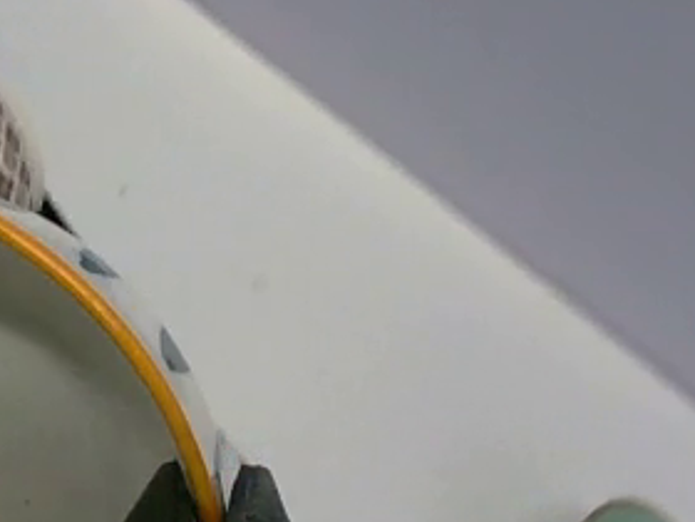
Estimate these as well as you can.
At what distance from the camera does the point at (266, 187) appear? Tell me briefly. I'd say 20.9 inches.
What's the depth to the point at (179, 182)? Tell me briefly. Maybe 19.3 inches.
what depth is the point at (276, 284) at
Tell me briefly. 19.8 inches from the camera.
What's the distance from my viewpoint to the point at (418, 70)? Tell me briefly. It's 22.0 inches away.
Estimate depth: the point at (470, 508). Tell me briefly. Somewhere near 20.6 inches.
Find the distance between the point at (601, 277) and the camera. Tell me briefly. I'd estimate 25.4 inches.
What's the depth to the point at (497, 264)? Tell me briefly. Looks like 25.1 inches.
